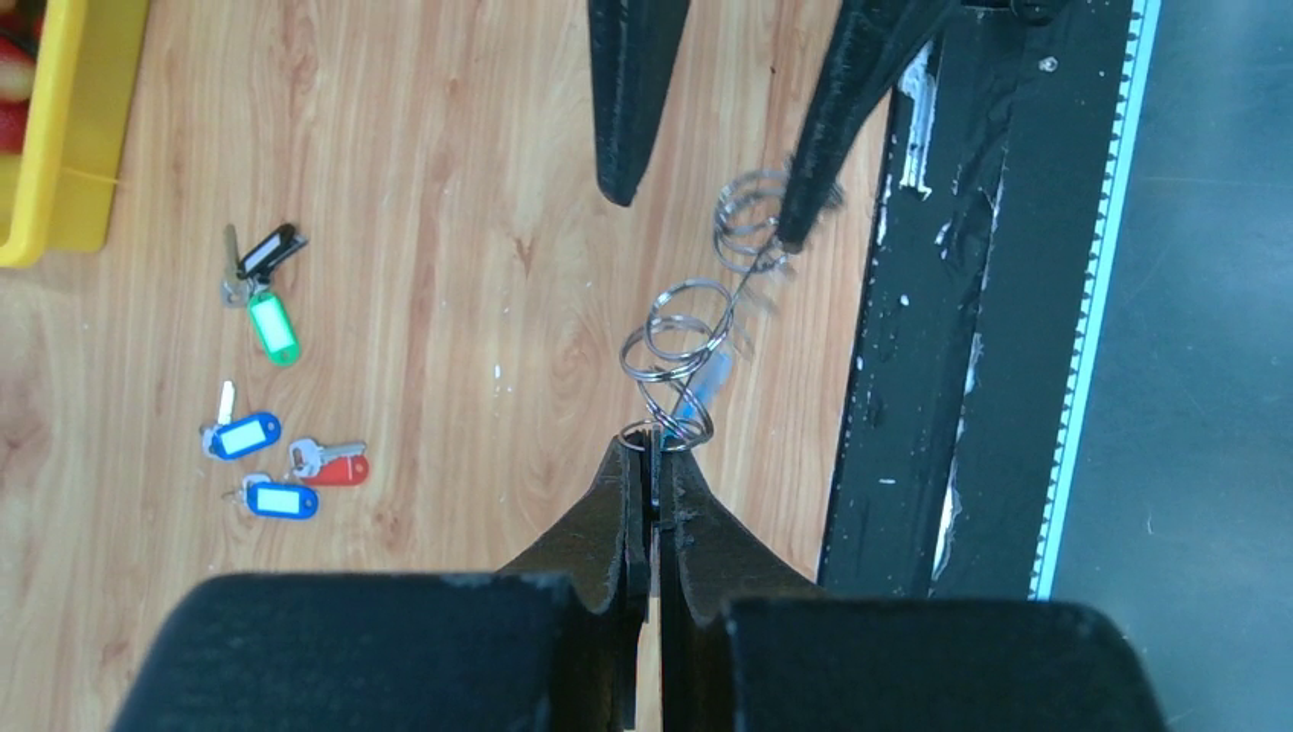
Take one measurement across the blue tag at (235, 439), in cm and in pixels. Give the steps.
True size ≈ 5.0 cm
Edge pixels: (210, 450), (278, 422)
Size in the image = √((278 - 210)² + (450 - 422)²) = 74 px
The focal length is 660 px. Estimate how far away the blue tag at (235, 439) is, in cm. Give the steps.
Distance from the camera = focal length × true size / size in the image = 660 × 5.0 / 74 = 44.6 cm
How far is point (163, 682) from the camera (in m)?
0.031
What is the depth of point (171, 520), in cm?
44.1
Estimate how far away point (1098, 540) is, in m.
0.375
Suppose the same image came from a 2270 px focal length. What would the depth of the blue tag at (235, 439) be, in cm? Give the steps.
Distance from the camera = focal length × true size / size in the image = 2270 × 5.0 / 74 = 153.4 cm
